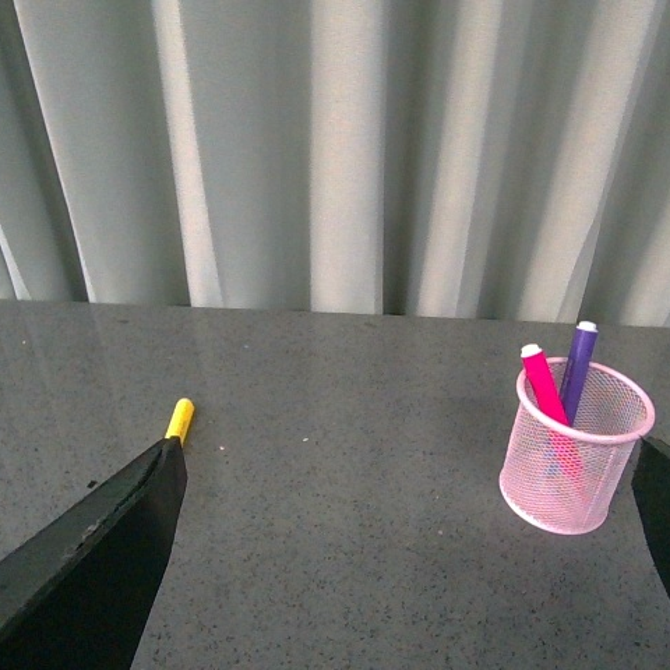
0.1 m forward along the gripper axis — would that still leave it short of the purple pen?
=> yes
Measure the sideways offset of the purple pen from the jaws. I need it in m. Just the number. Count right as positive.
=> 0.143
